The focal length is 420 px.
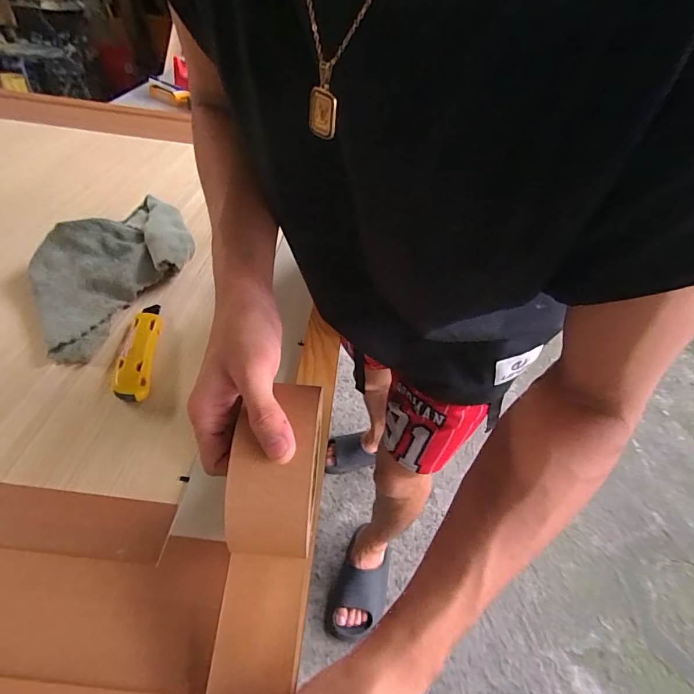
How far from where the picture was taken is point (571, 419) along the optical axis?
276 mm

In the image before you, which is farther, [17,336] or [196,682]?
[17,336]

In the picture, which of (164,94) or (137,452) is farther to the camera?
(164,94)

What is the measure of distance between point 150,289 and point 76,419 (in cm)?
19.7

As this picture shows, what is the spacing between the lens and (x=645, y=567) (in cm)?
111.3

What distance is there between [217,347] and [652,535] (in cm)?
137.3

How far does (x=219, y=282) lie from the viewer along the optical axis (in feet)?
0.945

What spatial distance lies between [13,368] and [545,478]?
0.501 meters

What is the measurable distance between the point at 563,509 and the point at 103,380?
425 millimetres

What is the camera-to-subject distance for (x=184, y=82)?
3.916 feet

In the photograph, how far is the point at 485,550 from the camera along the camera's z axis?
0.848ft

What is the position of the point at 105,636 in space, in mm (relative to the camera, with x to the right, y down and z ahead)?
(-157, 188, 271)

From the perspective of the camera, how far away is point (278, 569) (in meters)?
0.268

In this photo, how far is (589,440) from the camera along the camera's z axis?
10.52 inches

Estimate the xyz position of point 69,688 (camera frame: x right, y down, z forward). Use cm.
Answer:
(-16.5, 20.3, 24.8)

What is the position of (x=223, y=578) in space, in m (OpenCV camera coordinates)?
(-0.090, 0.169, 0.304)

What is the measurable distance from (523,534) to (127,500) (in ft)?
0.989

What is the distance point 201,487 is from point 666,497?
1.461m

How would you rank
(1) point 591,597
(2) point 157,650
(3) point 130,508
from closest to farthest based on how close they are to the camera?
1. (2) point 157,650
2. (3) point 130,508
3. (1) point 591,597

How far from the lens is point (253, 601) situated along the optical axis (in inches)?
10.23

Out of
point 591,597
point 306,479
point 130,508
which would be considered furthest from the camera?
point 591,597

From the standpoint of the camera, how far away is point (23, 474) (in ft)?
1.149

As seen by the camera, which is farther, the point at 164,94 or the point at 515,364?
the point at 164,94
